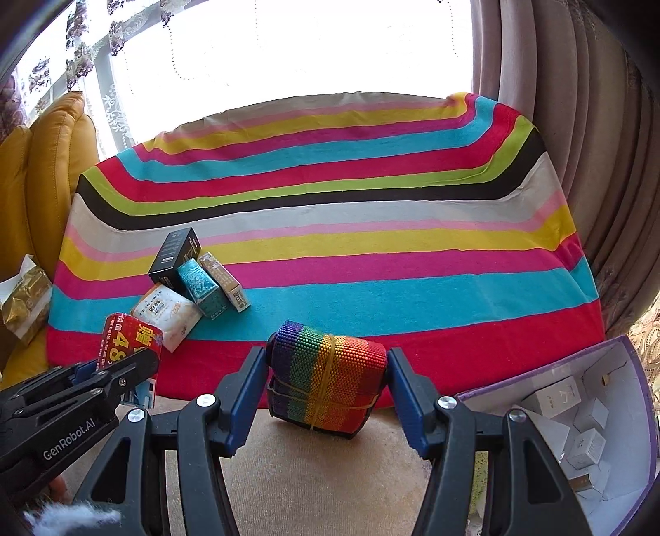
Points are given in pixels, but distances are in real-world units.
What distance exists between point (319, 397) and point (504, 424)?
8.0 centimetres

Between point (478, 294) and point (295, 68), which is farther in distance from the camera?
point (295, 68)

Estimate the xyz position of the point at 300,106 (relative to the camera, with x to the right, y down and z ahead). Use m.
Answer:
(-0.058, -0.418, 0.486)

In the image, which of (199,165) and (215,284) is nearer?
(215,284)

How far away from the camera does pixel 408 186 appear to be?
0.397m

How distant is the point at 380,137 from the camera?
0.469 metres

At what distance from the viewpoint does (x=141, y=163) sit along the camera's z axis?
45.2cm

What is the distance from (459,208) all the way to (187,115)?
695 millimetres

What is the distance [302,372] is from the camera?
0.108 meters

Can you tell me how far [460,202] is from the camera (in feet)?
1.161

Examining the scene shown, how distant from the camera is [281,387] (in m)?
0.114

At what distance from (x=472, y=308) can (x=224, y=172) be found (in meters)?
0.526

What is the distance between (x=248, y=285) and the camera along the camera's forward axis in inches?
10.40

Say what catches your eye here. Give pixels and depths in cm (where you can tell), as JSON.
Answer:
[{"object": "rainbow strap roll", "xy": [328, 371], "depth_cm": 10.6}, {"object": "open purple-rimmed box", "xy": [635, 487]}]

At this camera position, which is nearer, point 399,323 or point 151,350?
point 151,350

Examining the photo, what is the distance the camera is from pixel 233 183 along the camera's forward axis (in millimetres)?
468

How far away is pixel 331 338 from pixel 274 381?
3.5 cm

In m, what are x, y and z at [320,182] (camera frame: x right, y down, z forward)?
(-0.008, -0.187, 0.432)
